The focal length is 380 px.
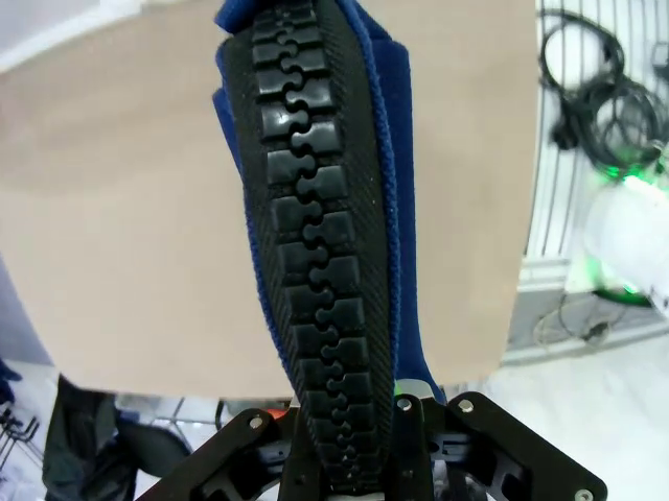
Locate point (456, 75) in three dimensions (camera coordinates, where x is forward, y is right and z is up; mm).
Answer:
(268, 95, 144)

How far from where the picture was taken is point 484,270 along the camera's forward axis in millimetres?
352

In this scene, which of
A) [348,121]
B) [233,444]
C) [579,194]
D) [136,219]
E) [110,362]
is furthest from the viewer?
[579,194]

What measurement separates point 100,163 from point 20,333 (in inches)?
83.66

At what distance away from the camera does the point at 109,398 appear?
134.3cm

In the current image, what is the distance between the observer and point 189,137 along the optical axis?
0.951ft

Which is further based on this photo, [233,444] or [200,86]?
[200,86]

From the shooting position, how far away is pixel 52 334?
39.5cm

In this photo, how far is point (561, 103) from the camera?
14.76 inches

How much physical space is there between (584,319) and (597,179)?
53.07 inches

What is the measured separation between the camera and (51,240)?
33.1 centimetres

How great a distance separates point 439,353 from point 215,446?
0.348 metres

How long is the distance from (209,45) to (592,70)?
0.451 metres

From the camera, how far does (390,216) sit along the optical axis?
0.065m

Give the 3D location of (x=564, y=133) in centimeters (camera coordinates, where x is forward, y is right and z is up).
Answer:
(38.9, 27.8, 15.1)

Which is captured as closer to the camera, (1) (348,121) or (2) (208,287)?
(1) (348,121)

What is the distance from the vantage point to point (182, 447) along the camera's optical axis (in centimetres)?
130.1

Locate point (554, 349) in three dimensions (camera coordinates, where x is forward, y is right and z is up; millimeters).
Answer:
(1526, 1008, -429)

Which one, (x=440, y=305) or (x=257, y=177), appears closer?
(x=257, y=177)

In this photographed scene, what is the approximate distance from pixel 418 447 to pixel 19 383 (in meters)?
2.959

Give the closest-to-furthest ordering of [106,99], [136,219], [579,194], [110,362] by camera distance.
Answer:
[106,99] < [136,219] < [110,362] < [579,194]

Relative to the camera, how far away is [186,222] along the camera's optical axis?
1.069 ft

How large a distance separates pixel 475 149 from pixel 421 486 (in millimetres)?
282
